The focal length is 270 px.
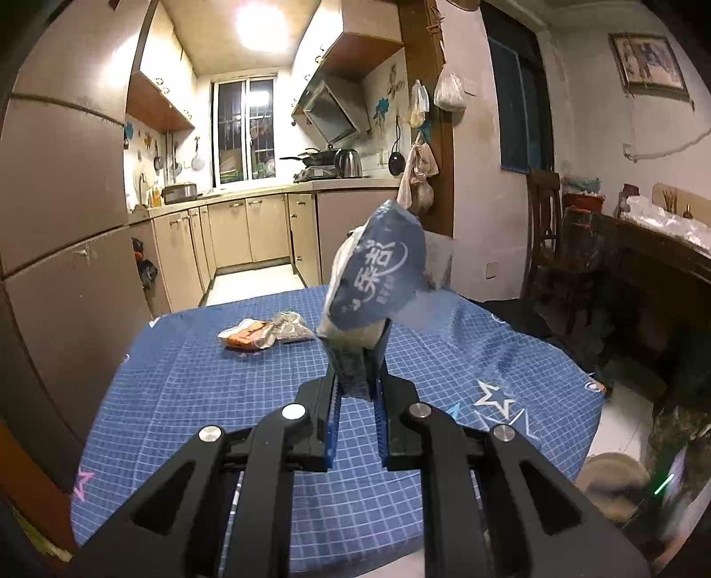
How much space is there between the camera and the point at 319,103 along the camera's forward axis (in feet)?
6.044

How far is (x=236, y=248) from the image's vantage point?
2.549 metres

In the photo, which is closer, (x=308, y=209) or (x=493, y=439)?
(x=493, y=439)

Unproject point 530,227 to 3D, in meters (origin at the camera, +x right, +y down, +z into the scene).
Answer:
(1.073, -0.409, 1.415)

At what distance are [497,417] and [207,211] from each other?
2.782 m

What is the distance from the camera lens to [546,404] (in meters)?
0.341

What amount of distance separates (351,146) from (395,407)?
236.3cm

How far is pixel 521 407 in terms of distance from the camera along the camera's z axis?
11.15 inches

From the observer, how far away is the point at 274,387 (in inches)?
13.57

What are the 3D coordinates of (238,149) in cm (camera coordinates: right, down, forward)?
(-137.7, -165.4, 259.9)

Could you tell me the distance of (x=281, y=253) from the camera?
107.10 inches

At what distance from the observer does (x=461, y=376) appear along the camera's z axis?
351 mm

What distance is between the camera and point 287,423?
7.2cm

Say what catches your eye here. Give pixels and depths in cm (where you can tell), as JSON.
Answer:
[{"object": "round light-coloured container", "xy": [613, 480]}, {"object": "blue checked cloth", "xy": [200, 391], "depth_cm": 32.3}, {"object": "tall fridge", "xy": [58, 222]}, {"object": "dark sideboard", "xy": [645, 267]}, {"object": "kitchen counter", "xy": [249, 196], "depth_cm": 241.1}, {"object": "blue-and-white snack bag", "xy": [378, 276], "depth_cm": 7.1}]

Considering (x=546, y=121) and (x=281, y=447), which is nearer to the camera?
(x=281, y=447)

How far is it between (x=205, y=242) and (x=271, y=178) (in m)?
1.184

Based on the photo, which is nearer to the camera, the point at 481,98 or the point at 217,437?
the point at 217,437

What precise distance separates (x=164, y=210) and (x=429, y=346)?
57.15 inches
